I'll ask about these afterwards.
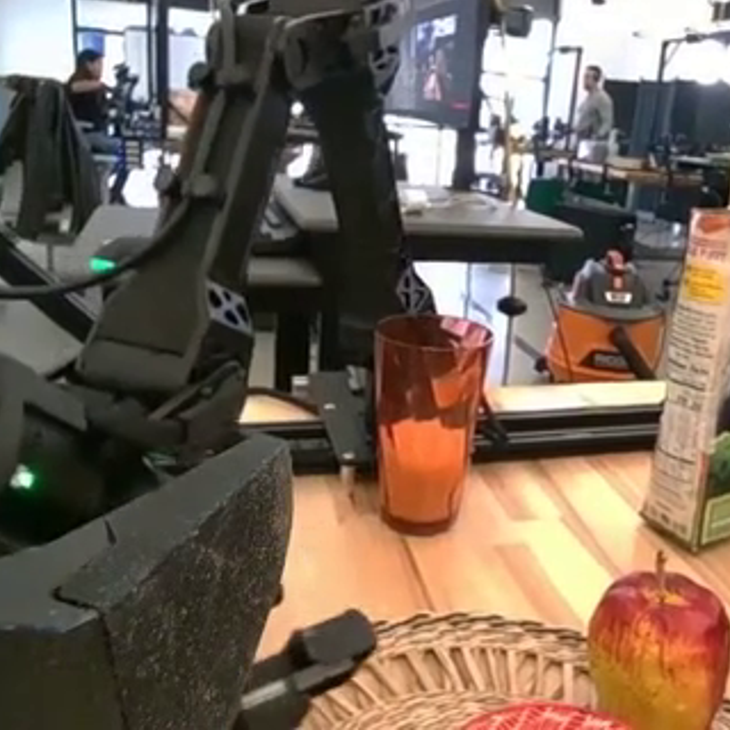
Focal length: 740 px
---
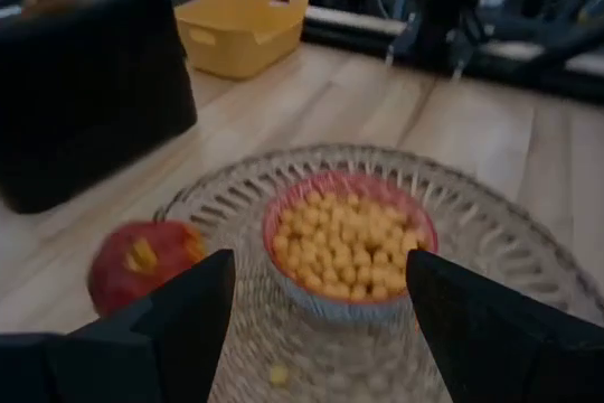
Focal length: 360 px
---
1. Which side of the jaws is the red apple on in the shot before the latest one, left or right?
Right
